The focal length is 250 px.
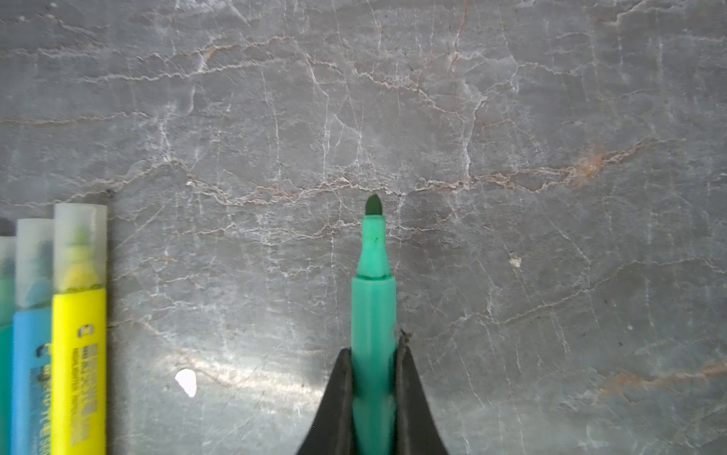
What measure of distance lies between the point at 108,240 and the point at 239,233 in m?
0.06

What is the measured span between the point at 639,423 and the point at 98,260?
0.26 metres

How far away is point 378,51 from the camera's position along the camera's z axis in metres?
0.13

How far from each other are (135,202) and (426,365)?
0.15 metres

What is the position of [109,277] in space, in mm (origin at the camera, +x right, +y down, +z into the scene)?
(-123, 26, 120)

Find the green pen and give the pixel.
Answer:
[373,315]

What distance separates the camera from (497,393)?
12.3 cm

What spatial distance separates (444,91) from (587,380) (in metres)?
0.15

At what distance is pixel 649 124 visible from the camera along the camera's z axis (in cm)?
13.1

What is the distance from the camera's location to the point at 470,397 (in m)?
0.12

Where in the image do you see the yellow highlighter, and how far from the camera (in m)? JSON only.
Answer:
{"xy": [78, 354], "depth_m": 0.108}

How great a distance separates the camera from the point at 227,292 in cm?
12.0

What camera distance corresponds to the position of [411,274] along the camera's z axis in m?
0.12

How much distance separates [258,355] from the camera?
12.0cm

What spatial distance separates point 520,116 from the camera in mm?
129

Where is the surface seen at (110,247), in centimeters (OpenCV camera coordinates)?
(-12.3, 1.3, 12.0)
